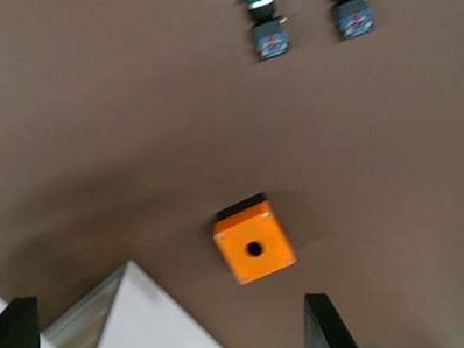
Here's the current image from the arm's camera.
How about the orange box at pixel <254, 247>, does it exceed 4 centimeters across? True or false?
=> true
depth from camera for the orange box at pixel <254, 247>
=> around 22.3 inches
